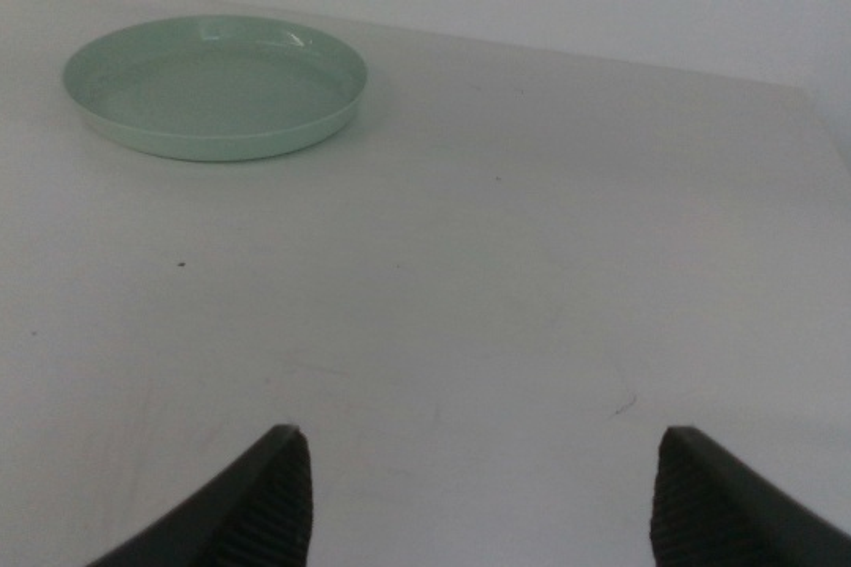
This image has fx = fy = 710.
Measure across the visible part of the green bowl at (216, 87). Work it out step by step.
Actual span: about 17.9 cm
Edge pixels: (65, 88), (363, 88)
Span in the image = 363 - 65 = 298 px
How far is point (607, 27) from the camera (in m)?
0.590
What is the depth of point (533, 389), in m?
0.296
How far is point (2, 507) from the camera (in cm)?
23.4
